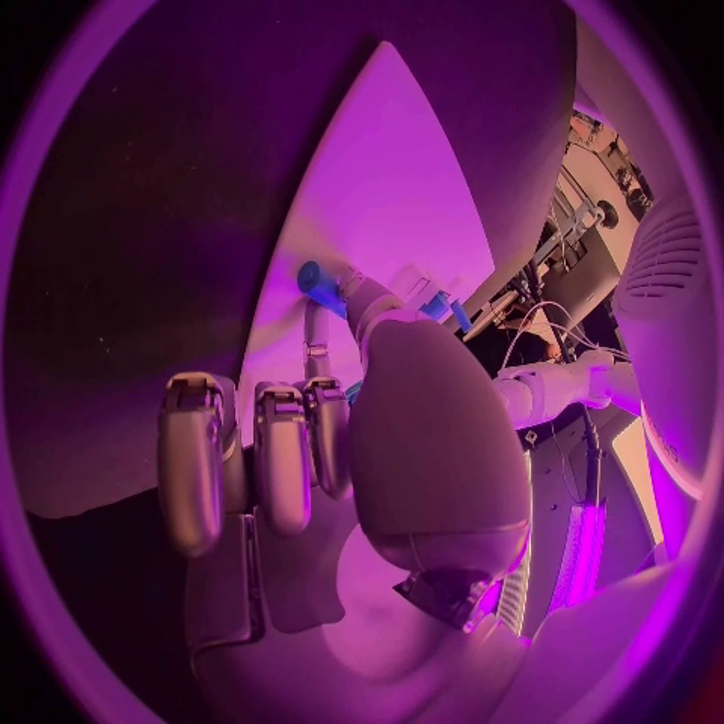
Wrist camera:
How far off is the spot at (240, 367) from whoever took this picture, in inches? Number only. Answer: 5.4
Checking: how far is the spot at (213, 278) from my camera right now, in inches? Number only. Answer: 3.0
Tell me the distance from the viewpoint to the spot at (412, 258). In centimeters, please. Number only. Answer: 14.7
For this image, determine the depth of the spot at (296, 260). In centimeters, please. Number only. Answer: 9.3
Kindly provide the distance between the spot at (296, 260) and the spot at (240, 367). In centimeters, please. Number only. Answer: 8.4
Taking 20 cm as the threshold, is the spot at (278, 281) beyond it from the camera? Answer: no
